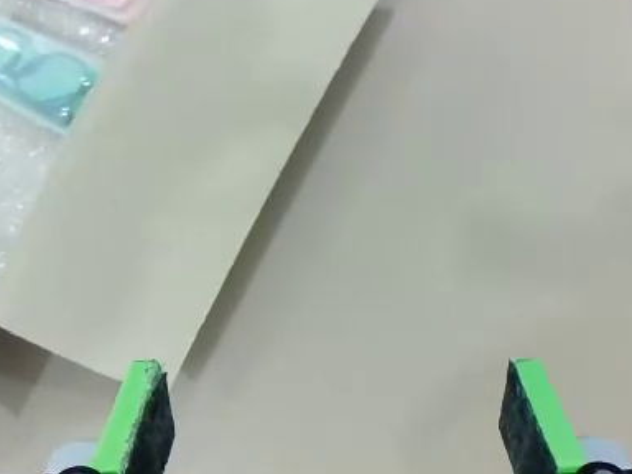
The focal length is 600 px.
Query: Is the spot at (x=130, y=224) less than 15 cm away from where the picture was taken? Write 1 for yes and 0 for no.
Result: 0
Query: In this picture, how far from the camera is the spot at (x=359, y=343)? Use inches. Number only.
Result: 15.5
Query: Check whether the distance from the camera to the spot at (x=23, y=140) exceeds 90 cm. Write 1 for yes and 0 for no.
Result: 0
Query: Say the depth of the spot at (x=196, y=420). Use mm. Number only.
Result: 399
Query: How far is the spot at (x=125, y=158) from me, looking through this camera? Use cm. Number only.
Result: 34.0
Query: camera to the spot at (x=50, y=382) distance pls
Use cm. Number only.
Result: 41.4
